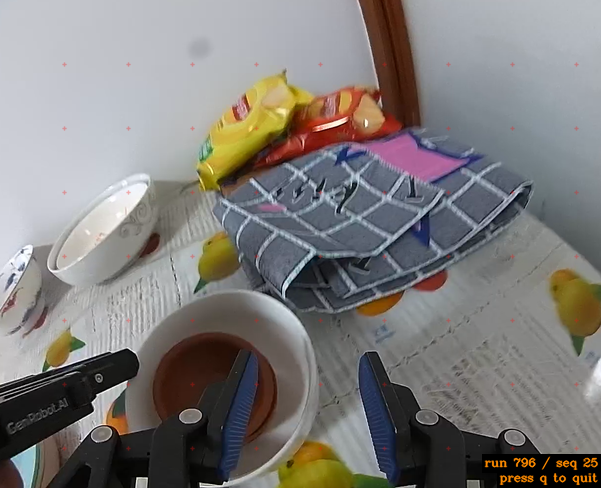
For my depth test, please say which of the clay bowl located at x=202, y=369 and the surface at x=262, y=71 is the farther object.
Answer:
the surface at x=262, y=71
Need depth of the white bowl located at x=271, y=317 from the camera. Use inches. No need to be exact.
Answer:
7 in
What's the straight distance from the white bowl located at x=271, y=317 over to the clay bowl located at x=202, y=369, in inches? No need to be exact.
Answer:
2 in
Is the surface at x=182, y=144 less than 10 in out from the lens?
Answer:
no
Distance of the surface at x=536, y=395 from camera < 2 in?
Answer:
no
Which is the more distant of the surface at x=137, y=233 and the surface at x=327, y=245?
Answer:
the surface at x=137, y=233
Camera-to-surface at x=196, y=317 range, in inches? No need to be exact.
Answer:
7 in
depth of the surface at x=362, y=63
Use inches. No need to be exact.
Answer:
19 in
